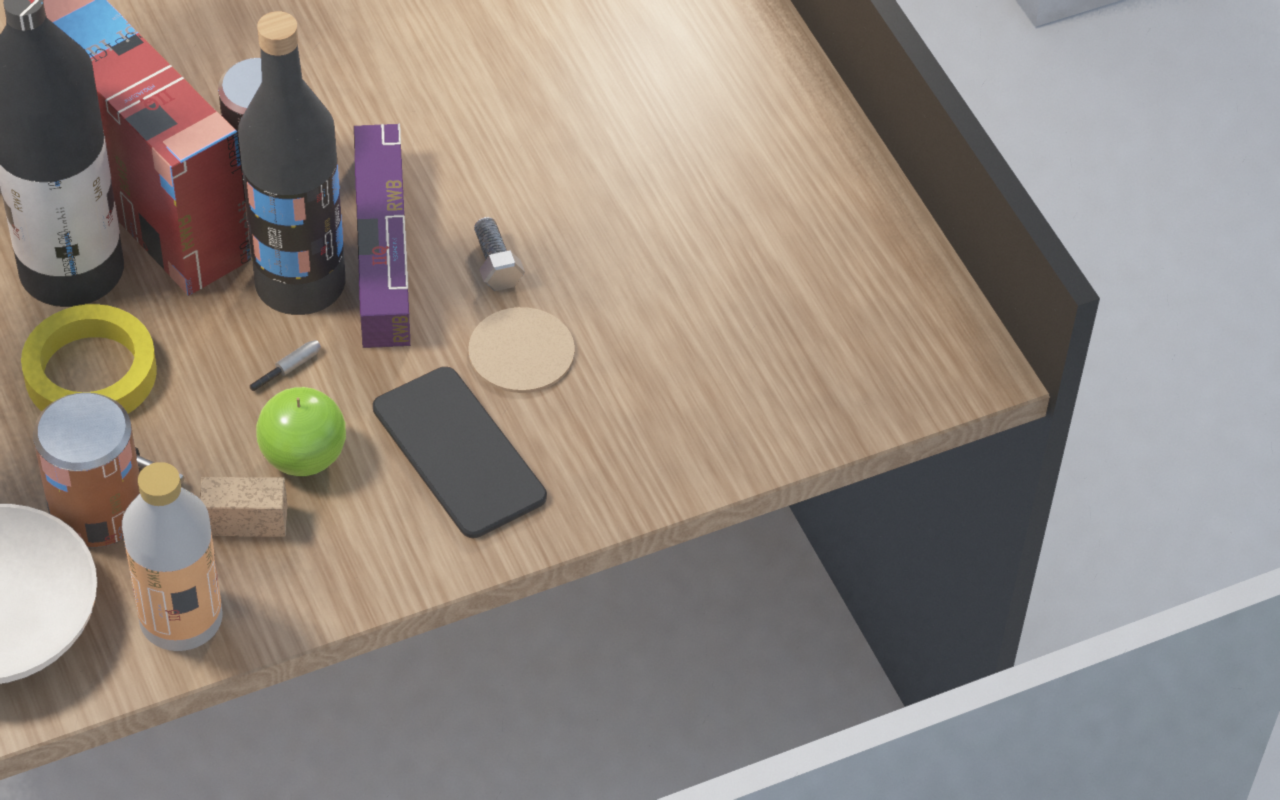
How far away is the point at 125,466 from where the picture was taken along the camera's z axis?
2327 mm

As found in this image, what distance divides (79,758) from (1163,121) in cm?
147.3

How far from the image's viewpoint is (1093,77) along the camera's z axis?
363.8 cm

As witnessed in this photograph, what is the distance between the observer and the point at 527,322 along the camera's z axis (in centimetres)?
253.0

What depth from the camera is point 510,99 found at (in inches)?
105.88

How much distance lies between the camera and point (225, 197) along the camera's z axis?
2487 millimetres

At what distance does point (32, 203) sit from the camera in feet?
7.972

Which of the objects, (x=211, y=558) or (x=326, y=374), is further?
(x=326, y=374)

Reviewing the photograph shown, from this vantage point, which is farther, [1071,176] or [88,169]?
[1071,176]

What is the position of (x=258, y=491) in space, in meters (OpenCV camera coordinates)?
(-0.297, 0.071, 2.374)

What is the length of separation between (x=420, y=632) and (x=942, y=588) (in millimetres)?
681

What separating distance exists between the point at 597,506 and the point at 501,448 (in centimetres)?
9.2

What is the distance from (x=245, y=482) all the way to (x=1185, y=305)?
140.4 centimetres

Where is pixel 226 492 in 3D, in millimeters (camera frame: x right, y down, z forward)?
(-321, 72, 2372)

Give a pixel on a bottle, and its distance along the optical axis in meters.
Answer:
(291, 181), 2.402 meters

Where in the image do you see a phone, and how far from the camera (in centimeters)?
[459,452], 244.1 centimeters

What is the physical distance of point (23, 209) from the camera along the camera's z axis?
8.008 feet

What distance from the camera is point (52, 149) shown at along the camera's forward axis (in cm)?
238.0

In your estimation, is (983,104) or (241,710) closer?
(241,710)
